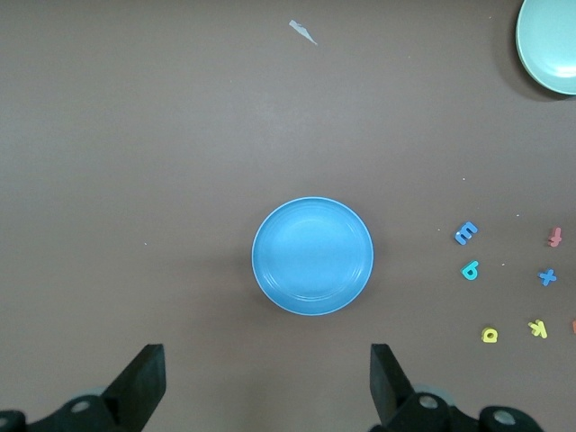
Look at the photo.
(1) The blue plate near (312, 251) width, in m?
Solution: 0.196
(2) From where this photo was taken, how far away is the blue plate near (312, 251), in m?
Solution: 0.583
